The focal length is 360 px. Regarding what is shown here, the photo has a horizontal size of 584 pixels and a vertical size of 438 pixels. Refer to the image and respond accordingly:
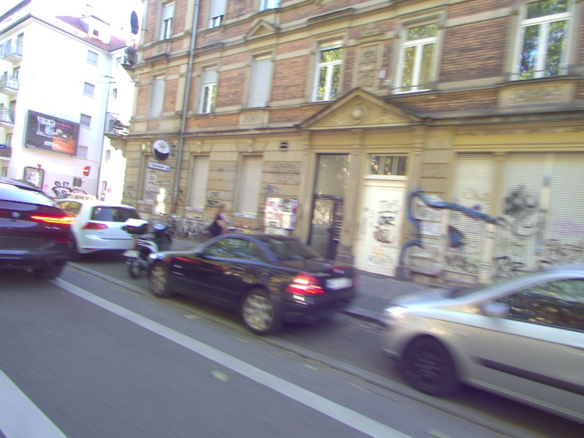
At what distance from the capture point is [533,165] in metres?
8.64

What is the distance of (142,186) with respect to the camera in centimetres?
1901

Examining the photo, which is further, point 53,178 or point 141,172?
point 53,178

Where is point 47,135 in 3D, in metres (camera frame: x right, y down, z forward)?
(-20.02, -6.62, 31.34)

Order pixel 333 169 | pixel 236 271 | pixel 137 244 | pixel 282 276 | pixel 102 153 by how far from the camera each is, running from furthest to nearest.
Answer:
pixel 102 153 → pixel 333 169 → pixel 137 244 → pixel 236 271 → pixel 282 276

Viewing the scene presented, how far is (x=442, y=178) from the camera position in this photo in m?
9.73

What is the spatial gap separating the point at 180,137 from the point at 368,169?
9.60 metres

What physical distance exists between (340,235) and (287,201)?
7.48 ft

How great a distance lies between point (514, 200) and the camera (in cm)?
882

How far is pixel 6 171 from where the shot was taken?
32878 mm

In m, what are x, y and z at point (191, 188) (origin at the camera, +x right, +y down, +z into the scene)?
(-4.56, -1.33, 16.84)

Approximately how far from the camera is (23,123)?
3032cm

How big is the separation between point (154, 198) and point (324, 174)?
31.2 ft

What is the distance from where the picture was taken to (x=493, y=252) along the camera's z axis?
902 centimetres

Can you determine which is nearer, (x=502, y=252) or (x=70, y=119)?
(x=502, y=252)

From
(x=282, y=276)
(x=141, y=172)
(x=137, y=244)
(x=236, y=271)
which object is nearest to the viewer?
(x=282, y=276)

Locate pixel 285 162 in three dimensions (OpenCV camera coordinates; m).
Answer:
(-0.23, -1.99, 13.28)

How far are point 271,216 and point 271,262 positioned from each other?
26.3 feet

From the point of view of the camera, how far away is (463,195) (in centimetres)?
962

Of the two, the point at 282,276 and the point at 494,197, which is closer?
the point at 282,276

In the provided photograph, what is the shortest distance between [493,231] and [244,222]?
8.98 meters

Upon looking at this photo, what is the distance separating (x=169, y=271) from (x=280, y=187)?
7522 mm

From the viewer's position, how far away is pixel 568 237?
26.6ft
